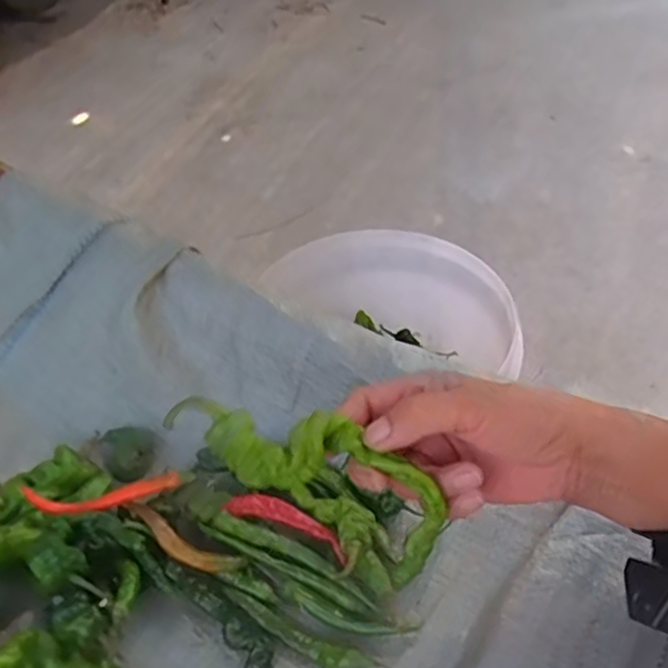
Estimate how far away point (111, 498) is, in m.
0.414
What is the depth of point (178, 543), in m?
0.407
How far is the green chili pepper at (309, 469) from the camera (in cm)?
32.4
